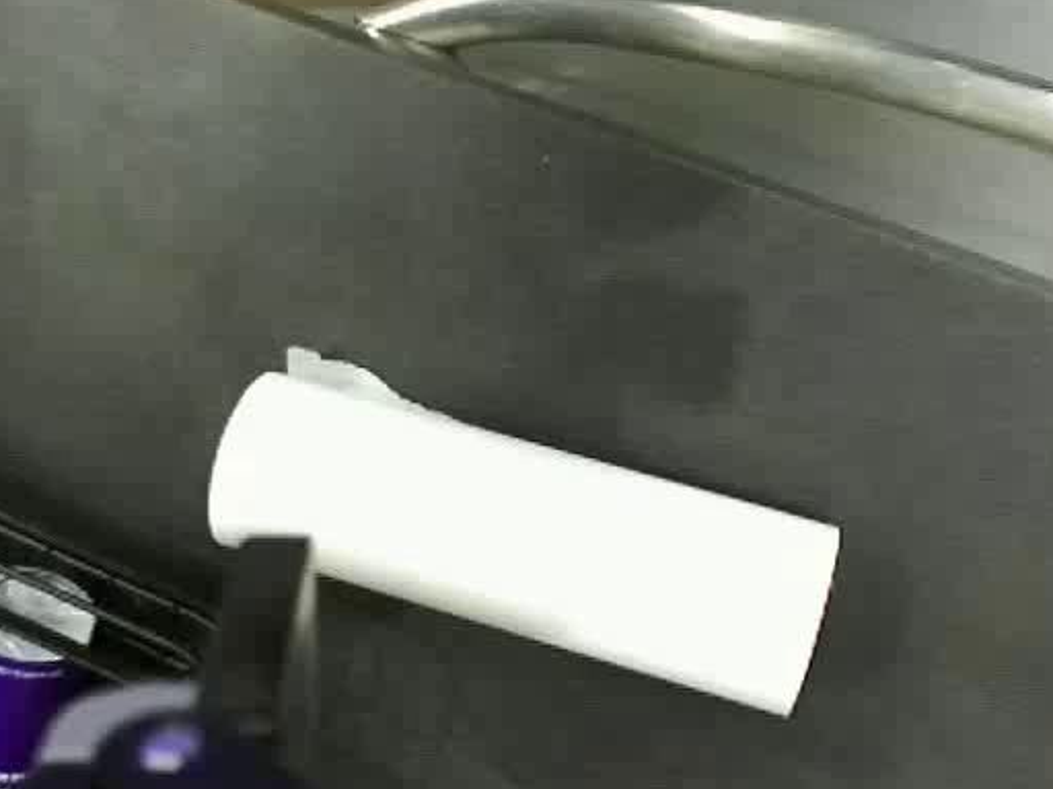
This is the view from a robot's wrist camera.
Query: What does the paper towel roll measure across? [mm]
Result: Around 63 millimeters across.
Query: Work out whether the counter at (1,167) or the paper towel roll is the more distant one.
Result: The counter is further.
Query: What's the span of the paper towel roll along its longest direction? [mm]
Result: around 207 millimeters
